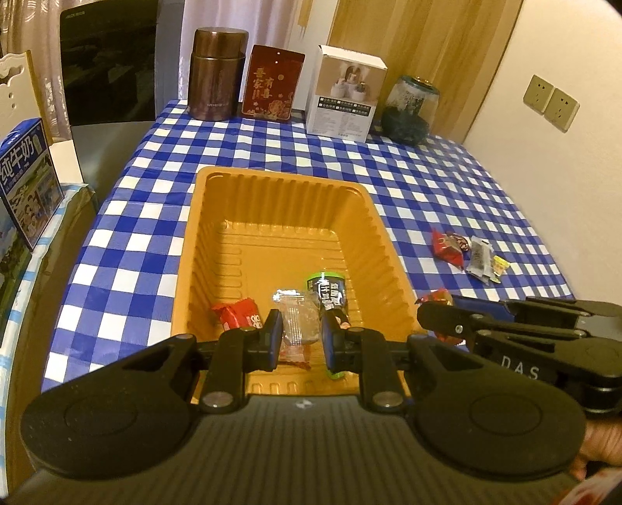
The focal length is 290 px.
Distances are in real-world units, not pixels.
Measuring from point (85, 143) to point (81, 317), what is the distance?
751 millimetres

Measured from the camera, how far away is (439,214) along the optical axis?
1.593 feet

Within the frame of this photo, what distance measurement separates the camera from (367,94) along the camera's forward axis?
0.52 meters

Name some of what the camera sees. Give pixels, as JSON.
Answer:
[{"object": "clear-wrapped snack", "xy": [296, 324]}]

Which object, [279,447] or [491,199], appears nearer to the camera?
[279,447]

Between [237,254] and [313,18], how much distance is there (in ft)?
2.62

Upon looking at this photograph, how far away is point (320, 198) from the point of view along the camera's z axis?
370 millimetres

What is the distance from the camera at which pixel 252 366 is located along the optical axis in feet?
0.31

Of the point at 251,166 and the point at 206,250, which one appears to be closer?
the point at 206,250

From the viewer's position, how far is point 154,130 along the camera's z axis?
482 mm

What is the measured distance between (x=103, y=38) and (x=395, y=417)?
2.917ft

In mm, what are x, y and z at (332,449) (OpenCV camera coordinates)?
(6, 39, 45)

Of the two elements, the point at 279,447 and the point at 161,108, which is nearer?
the point at 279,447

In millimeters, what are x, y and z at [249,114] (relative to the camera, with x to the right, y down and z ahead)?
(-116, -284, 573)

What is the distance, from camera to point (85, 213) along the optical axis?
76.0 cm

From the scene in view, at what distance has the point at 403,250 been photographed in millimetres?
398

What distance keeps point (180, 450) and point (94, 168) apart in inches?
39.69

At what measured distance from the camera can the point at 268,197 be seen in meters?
0.36
